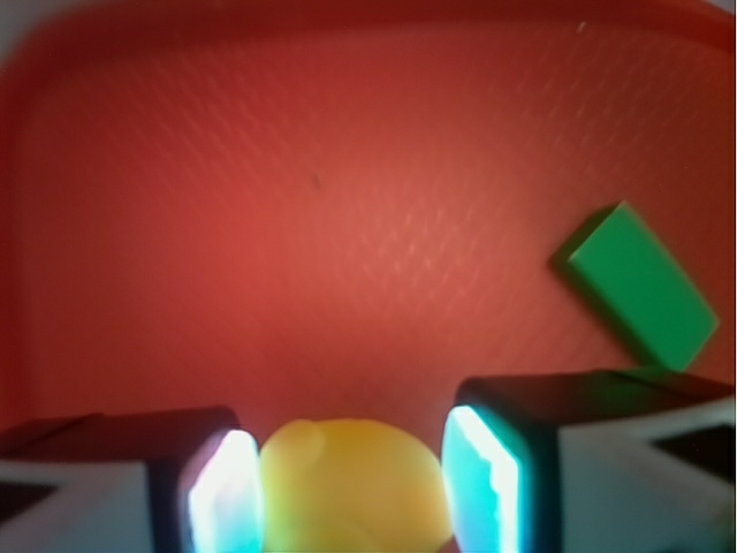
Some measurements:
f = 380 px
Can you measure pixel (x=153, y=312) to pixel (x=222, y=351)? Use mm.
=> around 31 mm
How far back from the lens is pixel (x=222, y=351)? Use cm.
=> around 14.2 cm
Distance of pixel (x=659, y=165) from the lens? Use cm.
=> around 14.2 cm
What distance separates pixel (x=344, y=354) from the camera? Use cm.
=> around 14.2 cm
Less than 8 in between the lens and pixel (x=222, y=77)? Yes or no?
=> yes
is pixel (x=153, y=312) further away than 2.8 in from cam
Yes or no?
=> yes
